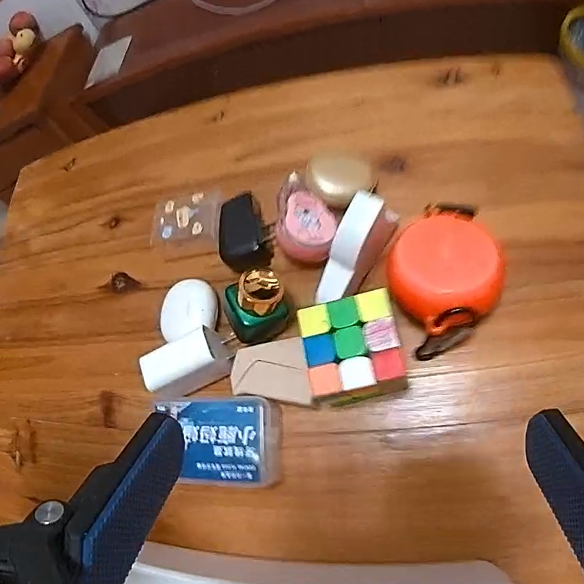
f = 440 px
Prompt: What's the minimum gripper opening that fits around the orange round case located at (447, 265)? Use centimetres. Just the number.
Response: 7.1

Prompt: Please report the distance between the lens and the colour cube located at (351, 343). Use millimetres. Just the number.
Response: 246

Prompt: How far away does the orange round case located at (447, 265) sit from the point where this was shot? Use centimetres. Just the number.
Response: 26.1

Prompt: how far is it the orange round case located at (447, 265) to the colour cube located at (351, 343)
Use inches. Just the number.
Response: 2.9

